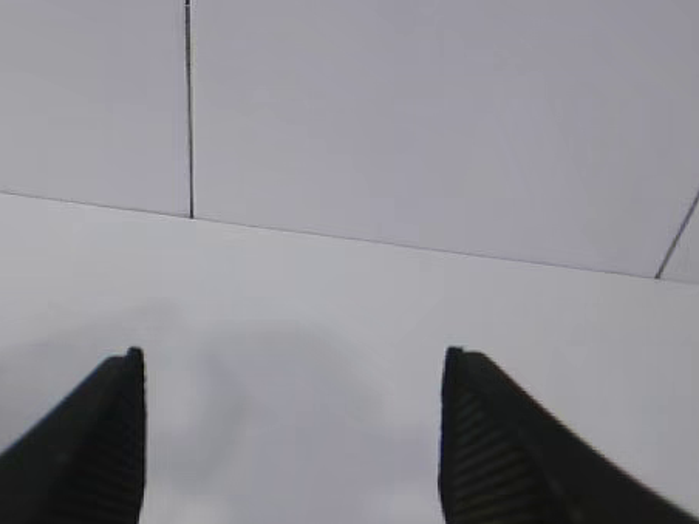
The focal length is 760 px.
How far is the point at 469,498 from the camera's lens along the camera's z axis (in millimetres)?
108

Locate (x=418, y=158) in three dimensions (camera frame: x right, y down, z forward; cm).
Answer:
(5.4, -8.2, 60.3)

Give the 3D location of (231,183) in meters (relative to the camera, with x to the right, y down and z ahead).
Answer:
(-0.100, -0.067, 0.636)

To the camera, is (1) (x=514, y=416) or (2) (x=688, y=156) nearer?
(1) (x=514, y=416)

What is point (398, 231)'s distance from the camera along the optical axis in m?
0.654

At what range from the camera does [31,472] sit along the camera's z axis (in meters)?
0.082

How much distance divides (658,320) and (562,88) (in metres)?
0.211

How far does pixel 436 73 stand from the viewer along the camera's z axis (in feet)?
1.819

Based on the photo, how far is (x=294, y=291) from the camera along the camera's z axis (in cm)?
61.1

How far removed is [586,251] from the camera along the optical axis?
2.134 ft

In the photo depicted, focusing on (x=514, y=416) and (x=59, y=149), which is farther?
(x=59, y=149)

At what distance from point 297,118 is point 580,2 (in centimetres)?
21.6

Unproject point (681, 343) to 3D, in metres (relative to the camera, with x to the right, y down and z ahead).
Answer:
(0.257, 0.063, 0.615)

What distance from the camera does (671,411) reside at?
0.559 metres

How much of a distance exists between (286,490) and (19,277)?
0.284 m

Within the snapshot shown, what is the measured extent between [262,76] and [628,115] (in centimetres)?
26.9

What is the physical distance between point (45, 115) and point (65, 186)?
71 mm

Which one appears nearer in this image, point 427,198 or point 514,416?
point 514,416

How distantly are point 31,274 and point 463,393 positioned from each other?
0.556m

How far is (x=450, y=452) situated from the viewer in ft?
0.381

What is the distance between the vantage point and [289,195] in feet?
2.094
